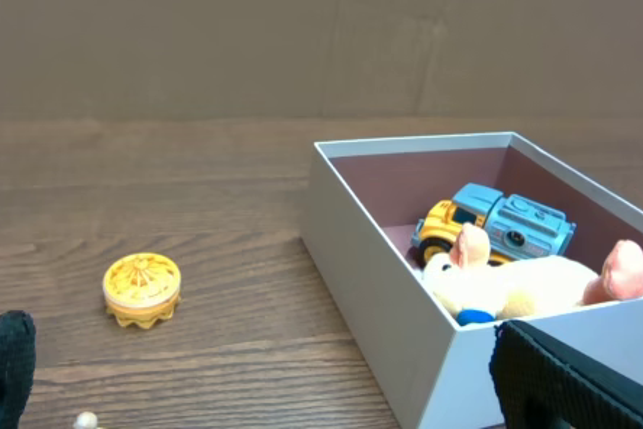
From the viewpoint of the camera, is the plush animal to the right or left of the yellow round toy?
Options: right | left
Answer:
right
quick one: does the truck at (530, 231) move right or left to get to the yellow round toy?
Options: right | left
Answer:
left
